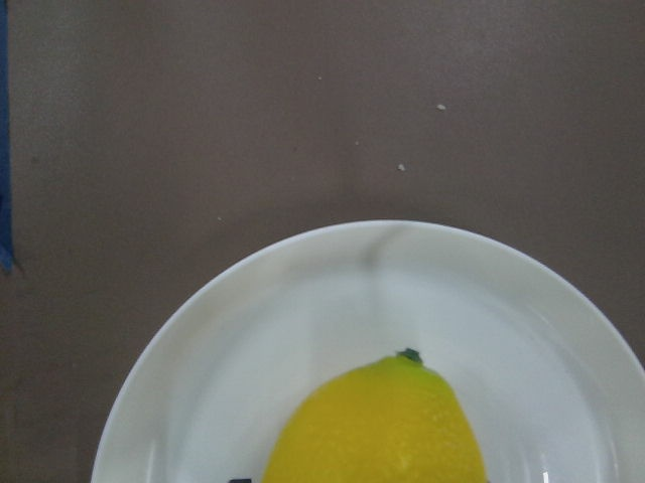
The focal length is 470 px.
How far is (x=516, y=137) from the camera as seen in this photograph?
0.577 feet

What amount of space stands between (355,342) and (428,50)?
4.43 inches

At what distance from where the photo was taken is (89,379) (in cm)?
16.3

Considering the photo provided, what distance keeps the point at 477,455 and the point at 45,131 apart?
0.183 meters

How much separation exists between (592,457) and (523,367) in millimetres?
37

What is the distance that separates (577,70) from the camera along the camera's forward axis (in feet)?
0.587

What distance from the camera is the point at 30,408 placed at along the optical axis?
0.531 feet

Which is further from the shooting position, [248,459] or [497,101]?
[497,101]

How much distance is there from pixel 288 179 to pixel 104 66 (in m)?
0.080

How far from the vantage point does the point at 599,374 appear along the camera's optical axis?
6.16 inches

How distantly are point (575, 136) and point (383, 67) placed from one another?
77 millimetres

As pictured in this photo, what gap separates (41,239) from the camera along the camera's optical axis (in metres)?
0.167

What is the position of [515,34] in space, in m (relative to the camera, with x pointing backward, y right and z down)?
(-0.179, 0.074, -0.080)

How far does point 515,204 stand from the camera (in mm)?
173

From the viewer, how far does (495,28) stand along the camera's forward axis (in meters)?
0.179

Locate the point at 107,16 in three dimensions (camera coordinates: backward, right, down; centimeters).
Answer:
(-17.4, -8.0, -8.5)

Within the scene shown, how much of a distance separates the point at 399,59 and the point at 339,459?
5.50 inches

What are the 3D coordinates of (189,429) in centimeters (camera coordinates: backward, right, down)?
(-15.4, -4.4, 6.1)

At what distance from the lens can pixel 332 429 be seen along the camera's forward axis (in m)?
0.134
